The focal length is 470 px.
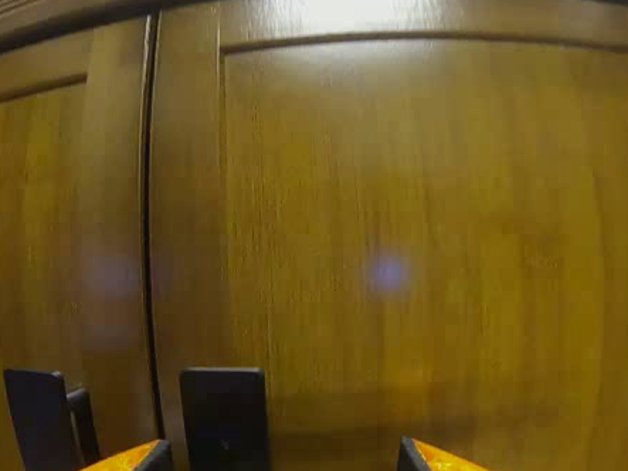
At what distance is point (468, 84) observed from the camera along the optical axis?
0.18 metres

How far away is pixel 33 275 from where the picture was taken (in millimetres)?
185

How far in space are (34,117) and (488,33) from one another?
8.79 inches

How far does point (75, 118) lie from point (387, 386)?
0.645 ft

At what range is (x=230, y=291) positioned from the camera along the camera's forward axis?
0.18 m

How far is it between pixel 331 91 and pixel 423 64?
0.140 feet

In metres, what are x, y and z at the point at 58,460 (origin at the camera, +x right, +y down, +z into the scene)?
(-0.101, 0.101, 0.140)

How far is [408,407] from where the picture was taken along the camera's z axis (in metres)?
0.17

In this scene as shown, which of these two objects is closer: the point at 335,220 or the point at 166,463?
the point at 166,463

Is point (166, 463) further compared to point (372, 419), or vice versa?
point (372, 419)

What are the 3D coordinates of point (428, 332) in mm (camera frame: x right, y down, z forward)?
(45, 42, 169)

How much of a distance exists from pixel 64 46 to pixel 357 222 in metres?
0.18

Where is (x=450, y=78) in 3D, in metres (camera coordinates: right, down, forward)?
(0.058, -0.076, 0.177)

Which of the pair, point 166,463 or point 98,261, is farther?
point 98,261

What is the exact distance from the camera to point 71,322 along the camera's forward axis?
18.2cm

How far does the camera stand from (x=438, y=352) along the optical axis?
6.62 inches

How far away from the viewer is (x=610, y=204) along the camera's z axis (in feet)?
0.54

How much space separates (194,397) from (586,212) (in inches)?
6.88

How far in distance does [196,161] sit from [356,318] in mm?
98

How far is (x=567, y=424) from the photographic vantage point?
0.16 m

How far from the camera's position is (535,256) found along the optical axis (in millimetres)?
167
